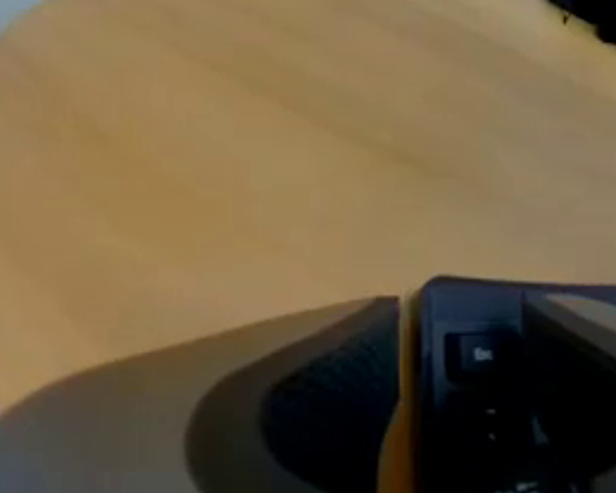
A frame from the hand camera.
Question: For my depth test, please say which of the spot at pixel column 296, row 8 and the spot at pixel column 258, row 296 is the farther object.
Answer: the spot at pixel column 296, row 8

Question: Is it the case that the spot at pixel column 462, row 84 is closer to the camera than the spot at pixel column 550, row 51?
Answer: yes

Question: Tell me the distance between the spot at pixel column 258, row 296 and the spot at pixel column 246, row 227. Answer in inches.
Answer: 1.1 inches

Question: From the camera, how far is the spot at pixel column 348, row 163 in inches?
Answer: 6.5 inches

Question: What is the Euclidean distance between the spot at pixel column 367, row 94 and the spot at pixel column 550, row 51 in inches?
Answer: 9.8 inches

